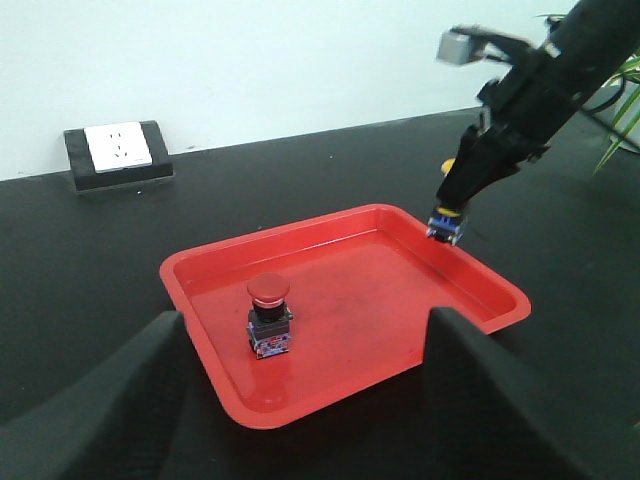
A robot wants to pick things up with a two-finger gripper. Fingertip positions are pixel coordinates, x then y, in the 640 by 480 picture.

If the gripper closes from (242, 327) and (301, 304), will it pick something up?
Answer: Yes

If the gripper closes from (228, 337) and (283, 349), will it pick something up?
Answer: No

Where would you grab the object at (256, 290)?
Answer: [[243, 306], [294, 313]]

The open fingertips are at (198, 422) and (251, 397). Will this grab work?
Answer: Yes

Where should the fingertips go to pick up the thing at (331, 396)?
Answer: [[276, 473], [295, 399]]

